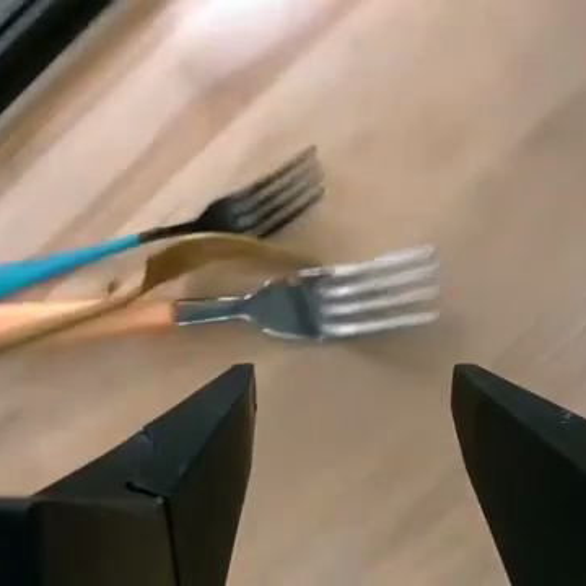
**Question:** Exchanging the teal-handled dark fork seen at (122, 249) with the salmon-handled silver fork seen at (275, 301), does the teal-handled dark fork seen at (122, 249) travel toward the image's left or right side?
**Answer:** Right

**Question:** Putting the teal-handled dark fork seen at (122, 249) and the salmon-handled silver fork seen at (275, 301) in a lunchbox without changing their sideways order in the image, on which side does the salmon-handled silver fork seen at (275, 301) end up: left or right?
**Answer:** Right

